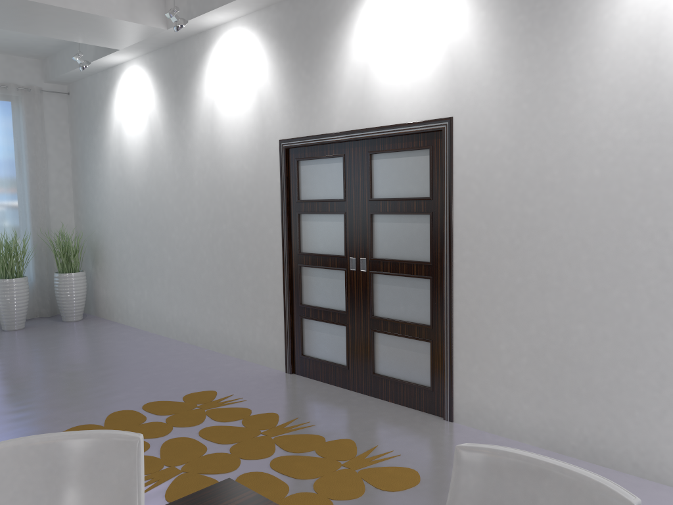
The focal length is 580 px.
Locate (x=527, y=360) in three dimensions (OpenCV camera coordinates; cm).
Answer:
(117, 66, 358)

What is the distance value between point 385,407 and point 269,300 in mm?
1573

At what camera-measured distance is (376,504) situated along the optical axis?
295cm

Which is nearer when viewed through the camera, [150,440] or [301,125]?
[150,440]

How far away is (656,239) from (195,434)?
119 inches

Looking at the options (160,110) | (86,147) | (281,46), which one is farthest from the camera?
(86,147)

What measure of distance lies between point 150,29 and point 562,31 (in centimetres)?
396

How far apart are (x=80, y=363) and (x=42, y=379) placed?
1.72 feet

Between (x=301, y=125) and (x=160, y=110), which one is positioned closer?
(x=301, y=125)

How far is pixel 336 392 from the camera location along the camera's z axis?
466 cm

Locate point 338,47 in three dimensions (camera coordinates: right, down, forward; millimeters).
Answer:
(18, -1573, 4478)

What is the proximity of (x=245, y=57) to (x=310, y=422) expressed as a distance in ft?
10.7

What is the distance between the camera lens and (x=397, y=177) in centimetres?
422

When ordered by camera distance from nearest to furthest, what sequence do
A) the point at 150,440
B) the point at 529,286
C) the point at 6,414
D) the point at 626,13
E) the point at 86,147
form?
the point at 626,13 → the point at 529,286 → the point at 150,440 → the point at 6,414 → the point at 86,147

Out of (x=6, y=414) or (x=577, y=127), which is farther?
(x=6, y=414)

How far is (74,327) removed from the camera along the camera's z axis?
7.35m

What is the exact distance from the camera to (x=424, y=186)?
13.3 ft

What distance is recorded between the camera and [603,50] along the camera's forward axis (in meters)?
3.13

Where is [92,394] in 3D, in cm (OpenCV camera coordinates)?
(-198, 115, 474)

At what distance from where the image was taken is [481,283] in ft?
12.3

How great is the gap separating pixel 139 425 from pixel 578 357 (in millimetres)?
2902

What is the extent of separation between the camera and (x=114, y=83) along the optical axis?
713 centimetres

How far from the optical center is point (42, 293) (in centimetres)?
799
